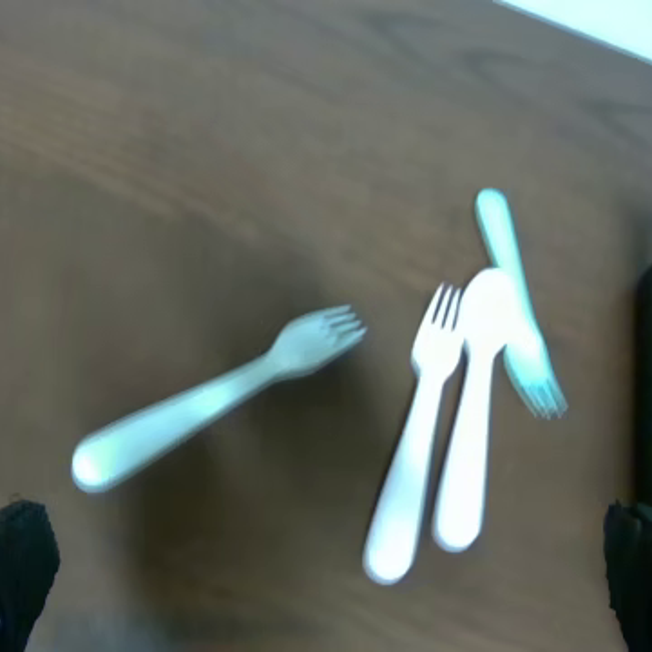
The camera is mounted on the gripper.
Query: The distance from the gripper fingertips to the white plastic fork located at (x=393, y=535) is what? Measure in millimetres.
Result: Estimated at 192 millimetres.
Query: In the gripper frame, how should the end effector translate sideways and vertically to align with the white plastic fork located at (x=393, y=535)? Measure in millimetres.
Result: You'd move 34 millimetres right and 135 millimetres down.
